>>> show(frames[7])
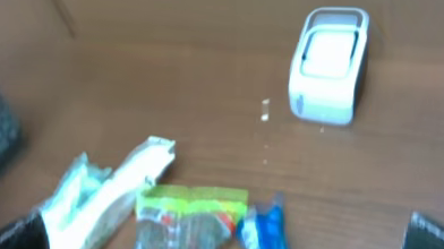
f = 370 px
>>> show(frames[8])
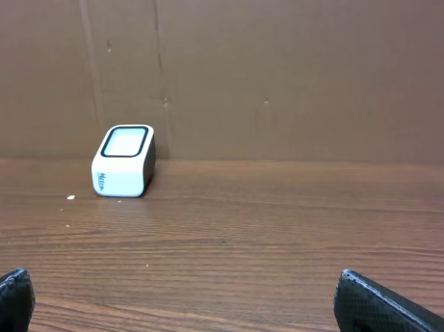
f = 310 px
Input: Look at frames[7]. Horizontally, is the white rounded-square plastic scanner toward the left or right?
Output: Right.
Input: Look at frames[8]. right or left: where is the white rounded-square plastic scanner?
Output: Left.
